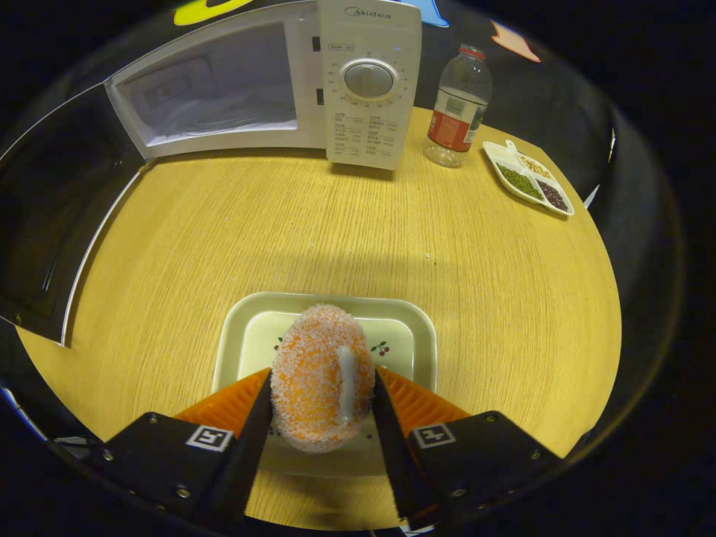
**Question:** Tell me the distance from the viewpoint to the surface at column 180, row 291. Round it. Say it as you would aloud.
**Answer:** Seventeen centimetres

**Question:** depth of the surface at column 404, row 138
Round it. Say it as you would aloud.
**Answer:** Twenty centimetres

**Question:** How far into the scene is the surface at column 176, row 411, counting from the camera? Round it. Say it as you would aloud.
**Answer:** Twelve centimetres

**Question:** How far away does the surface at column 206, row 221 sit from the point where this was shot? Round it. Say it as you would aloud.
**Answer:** Twenty-one centimetres

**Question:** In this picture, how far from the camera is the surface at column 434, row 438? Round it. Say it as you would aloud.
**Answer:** Six centimetres

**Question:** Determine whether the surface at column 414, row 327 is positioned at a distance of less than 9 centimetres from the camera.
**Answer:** No

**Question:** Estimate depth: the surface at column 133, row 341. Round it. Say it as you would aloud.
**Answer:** Fourteen centimetres

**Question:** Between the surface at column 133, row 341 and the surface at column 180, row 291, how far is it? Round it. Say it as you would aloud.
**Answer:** Eight centimetres

